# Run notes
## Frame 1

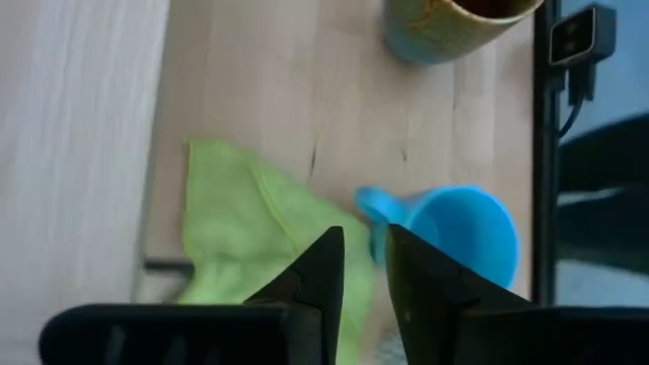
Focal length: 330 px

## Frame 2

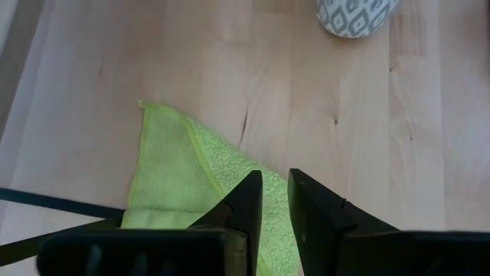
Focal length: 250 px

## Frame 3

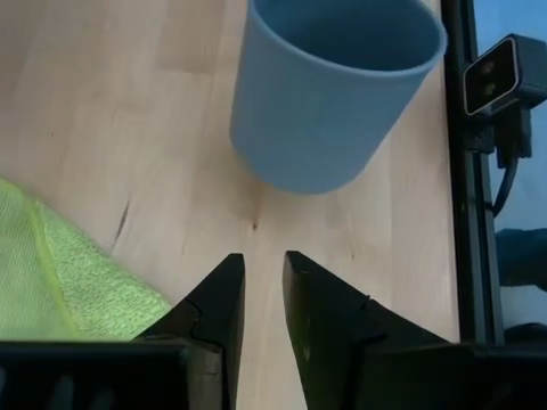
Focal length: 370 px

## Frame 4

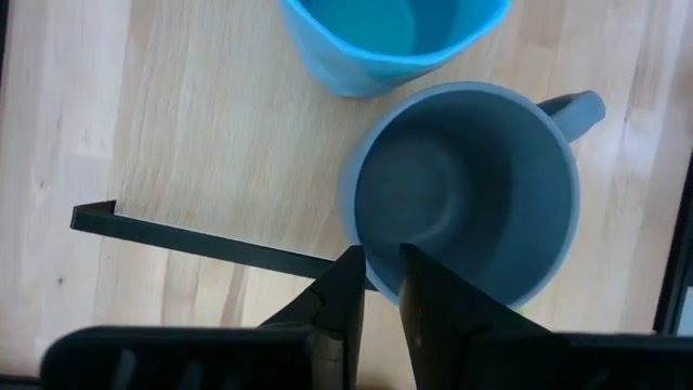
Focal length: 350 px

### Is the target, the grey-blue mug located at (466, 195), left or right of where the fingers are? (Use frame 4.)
Hmm, right.

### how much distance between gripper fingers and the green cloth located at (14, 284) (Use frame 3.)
roughly 178 mm

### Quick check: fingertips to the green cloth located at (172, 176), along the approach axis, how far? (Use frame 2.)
Close to 115 mm.

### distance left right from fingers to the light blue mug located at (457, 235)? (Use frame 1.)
Maybe 97 mm to the right.

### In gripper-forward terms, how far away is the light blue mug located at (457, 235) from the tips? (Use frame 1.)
Roughly 145 mm.

